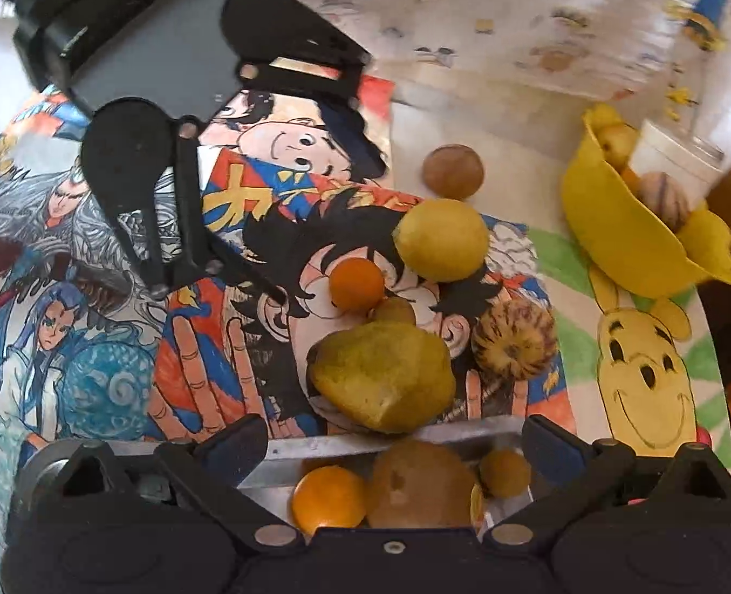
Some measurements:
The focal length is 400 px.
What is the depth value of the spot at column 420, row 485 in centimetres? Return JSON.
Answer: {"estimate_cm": 14.1}
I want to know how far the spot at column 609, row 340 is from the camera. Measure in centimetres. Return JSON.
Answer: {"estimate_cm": 29.5}
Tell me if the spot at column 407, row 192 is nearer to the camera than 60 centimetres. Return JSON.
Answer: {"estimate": true}
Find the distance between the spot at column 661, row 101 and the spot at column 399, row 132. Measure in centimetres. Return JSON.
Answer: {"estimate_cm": 28.4}
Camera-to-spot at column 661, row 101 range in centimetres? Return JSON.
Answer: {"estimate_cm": 30.1}
